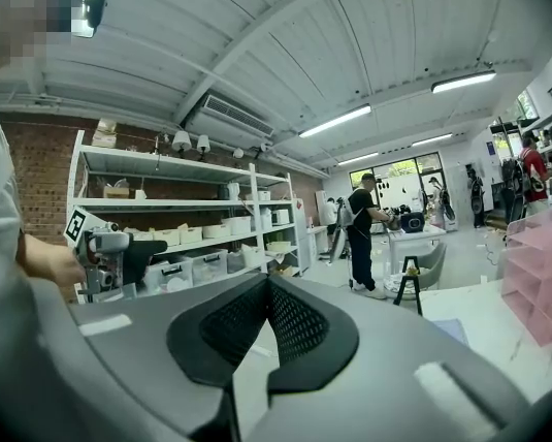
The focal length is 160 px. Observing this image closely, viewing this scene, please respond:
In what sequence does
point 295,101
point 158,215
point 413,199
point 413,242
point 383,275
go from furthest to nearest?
point 413,199 → point 383,275 → point 295,101 → point 158,215 → point 413,242

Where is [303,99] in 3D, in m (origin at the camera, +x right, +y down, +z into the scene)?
(0.449, -1.843, 1.949)

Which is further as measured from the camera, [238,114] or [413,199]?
[413,199]

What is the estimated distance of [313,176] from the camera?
560.5 cm

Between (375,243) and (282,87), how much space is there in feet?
15.421

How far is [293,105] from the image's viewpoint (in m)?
2.082

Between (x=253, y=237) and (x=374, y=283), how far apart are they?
2.008m

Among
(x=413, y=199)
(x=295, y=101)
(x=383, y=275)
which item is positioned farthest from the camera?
(x=413, y=199)

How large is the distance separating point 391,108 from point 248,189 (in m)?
3.259

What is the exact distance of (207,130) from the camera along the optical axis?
197.3cm

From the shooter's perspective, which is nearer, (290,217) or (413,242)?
(413,242)

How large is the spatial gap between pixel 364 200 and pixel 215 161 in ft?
7.666

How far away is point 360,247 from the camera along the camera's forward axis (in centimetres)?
184.3

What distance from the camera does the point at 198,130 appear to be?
6.340 feet

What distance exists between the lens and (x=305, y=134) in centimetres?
235.7

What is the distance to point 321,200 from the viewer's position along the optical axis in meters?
5.385

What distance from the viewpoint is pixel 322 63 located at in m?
1.264

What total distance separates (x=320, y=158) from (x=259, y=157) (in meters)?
2.260

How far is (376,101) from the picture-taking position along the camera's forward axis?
5.868 feet

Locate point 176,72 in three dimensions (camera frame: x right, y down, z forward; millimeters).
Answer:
(-1128, -1626, 1088)

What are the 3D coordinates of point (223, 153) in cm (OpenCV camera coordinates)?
(-94.9, -119.7, 253.4)

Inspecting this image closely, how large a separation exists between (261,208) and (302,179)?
112.53 inches

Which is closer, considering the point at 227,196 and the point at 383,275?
the point at 227,196
